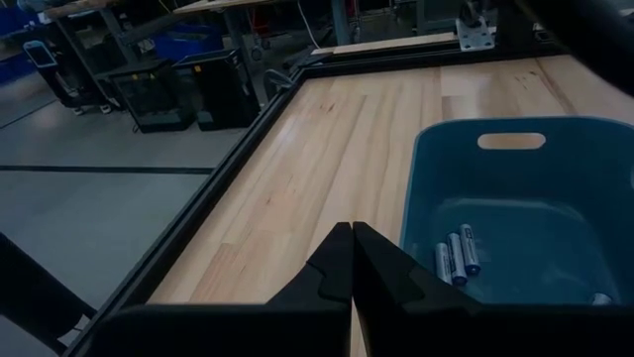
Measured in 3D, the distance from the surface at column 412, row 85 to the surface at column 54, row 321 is 49 inches.
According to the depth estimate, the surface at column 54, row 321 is 39 inches from the camera.
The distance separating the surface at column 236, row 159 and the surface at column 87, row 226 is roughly 75 inches.
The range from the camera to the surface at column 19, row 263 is 35 inches.
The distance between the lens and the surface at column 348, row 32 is 107 inches.
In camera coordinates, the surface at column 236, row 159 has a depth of 17 inches.
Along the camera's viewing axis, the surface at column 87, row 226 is 73 inches out.
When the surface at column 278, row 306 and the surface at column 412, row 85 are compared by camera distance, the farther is the surface at column 412, row 85.
